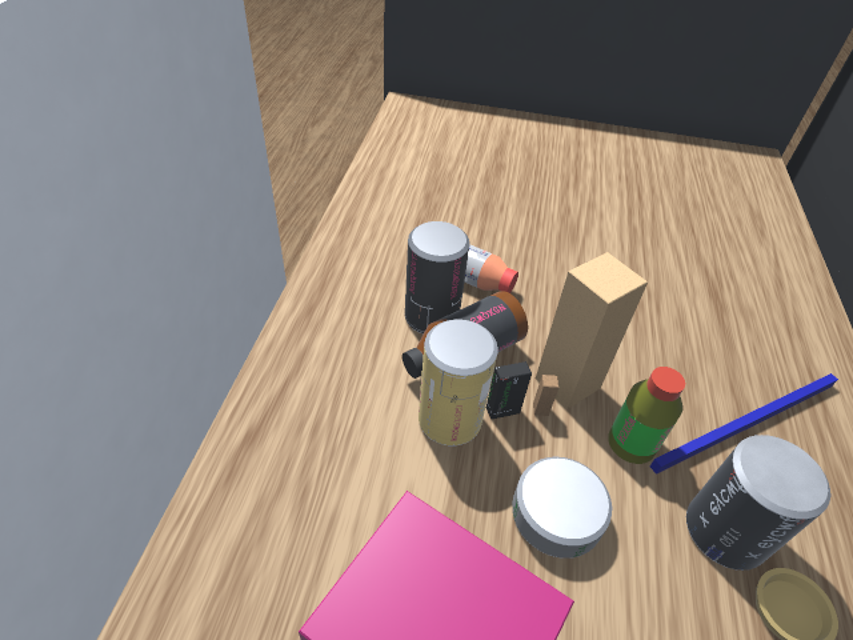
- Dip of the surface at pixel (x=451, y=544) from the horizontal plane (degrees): 0
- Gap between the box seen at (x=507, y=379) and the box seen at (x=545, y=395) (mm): 15
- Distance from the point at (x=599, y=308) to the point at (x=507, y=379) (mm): 111
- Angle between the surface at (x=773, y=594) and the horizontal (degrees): 0
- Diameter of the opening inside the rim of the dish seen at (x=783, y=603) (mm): 55
